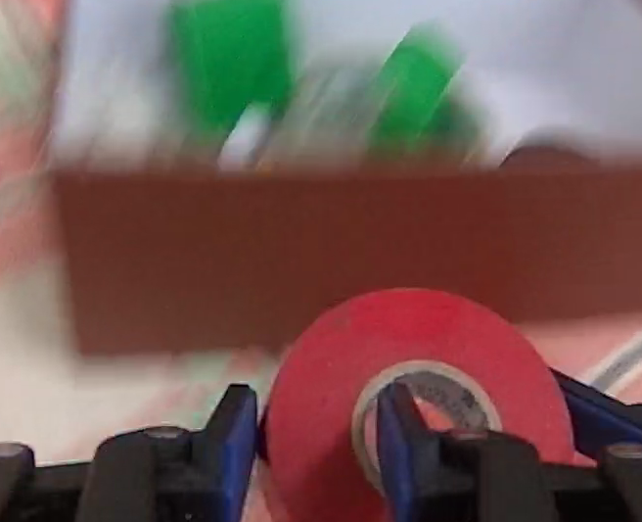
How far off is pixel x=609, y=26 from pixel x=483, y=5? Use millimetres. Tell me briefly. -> They're about 73 millimeters apart.
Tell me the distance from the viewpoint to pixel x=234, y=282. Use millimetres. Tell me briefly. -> Around 226 millimeters.
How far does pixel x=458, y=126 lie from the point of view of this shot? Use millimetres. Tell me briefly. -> I'd say 315 millimeters.
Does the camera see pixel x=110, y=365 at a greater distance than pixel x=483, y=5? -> No.
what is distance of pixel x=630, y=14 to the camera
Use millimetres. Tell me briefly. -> I'd say 353 millimeters.
